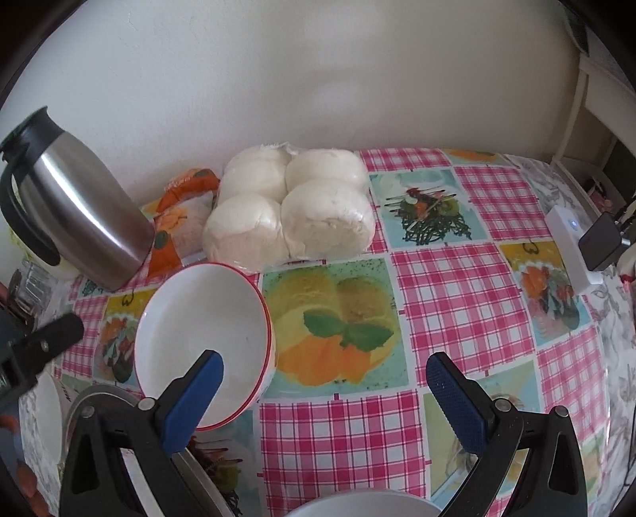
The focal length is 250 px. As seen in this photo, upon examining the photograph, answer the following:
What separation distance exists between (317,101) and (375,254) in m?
0.23

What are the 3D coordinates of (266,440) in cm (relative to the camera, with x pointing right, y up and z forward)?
(-4.3, -12.4, 15.6)

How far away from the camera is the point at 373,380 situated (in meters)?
0.17

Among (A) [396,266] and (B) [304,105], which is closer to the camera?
(A) [396,266]

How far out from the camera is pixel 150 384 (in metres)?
0.13

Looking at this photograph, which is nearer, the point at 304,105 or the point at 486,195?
the point at 486,195

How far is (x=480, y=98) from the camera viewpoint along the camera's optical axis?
24.4cm

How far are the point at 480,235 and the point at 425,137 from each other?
20.7cm

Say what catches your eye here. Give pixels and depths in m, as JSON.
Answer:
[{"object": "red-rimmed bowl", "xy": [202, 341], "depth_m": 0.192}]

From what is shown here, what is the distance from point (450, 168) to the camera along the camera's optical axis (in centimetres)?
27.2

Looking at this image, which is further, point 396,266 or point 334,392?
point 396,266

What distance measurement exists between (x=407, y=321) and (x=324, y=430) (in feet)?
0.35

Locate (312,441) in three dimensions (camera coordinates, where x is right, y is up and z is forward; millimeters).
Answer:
(-8, -120, 153)

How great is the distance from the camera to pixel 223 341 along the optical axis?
193 mm

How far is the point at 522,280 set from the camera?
18.6cm

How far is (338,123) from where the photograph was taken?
302 millimetres

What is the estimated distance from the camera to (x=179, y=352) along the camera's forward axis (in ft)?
0.58

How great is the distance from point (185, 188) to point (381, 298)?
0.871 ft
